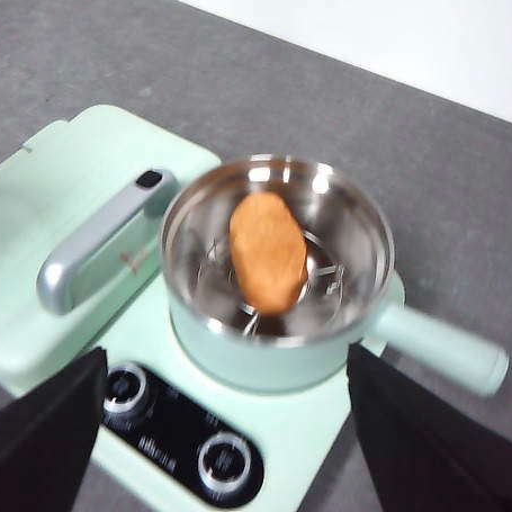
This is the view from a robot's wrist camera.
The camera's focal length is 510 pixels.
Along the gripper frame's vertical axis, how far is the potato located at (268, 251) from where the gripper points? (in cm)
Down: 5.7 centimeters.

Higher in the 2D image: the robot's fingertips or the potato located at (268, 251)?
The potato located at (268, 251).

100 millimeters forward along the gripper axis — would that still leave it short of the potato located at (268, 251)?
Yes.

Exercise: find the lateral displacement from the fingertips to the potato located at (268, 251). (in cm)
Right: 2.8 centimeters.

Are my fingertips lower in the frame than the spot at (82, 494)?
No.

